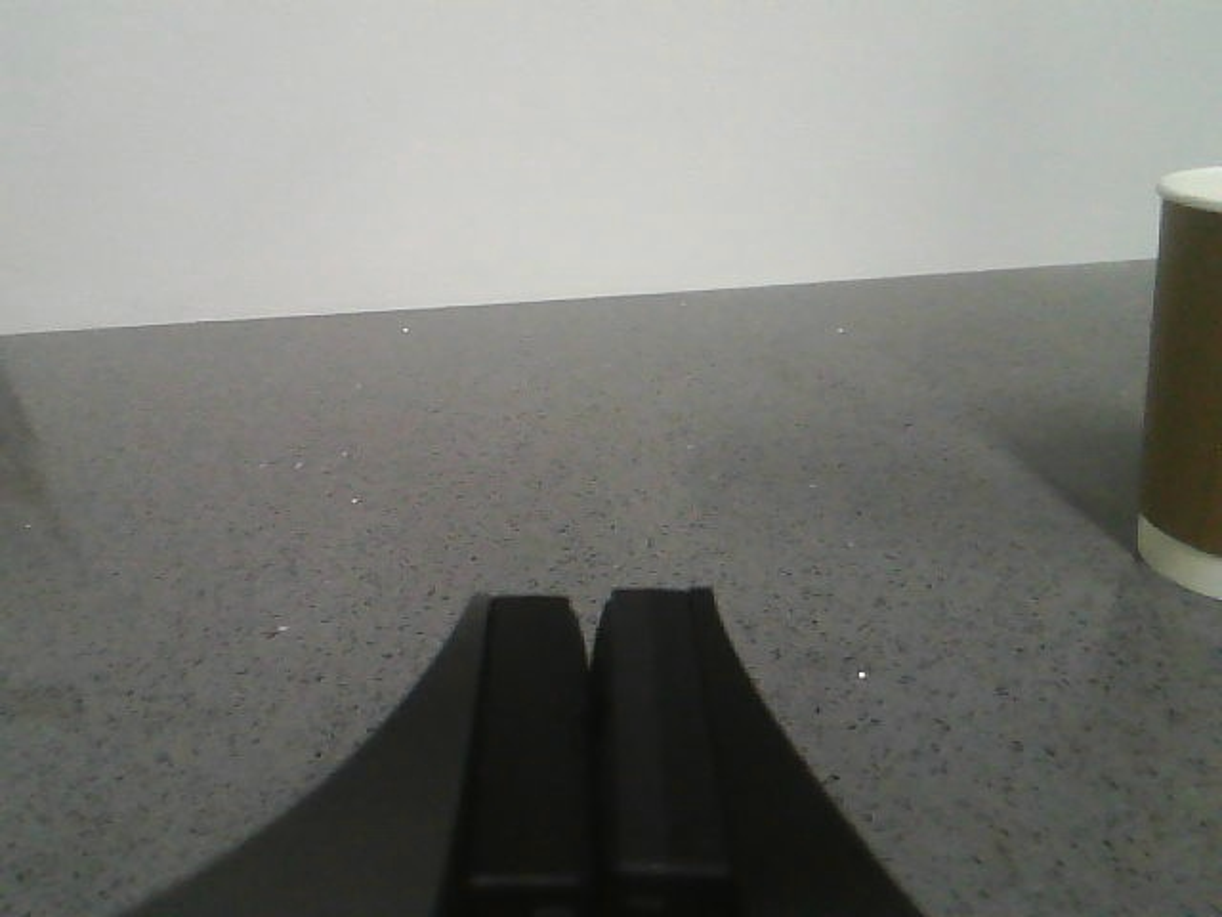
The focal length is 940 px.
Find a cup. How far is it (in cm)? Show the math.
Position in the image: (1184, 383)
Edges: (1179, 172), (1179, 583)
Size in the image = 583 − 172 = 411 px
Real size ≈ 13.7 cm
Distance = focal length × real size ÷ size in the image = 940 × 13.7 ÷ 411 = 31.3 cm
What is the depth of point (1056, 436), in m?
0.44
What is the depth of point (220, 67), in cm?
62.5
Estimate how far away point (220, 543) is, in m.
0.38
